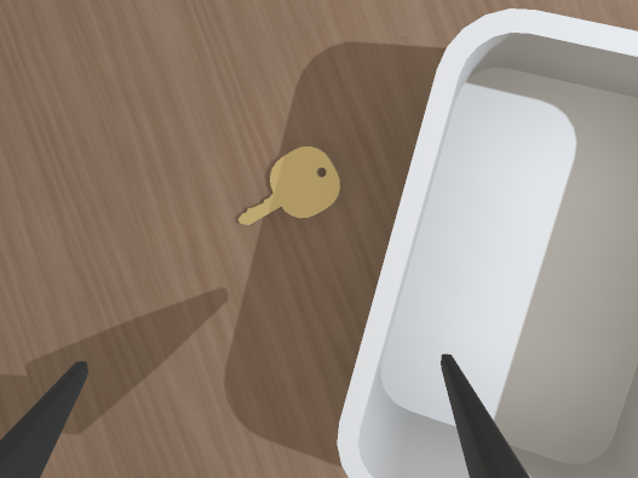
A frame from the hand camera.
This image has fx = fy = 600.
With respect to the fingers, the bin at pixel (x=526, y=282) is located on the right.
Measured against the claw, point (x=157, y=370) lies left.
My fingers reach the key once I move 0.5 cm to the right, 0.4 cm up and 11.0 cm forward.
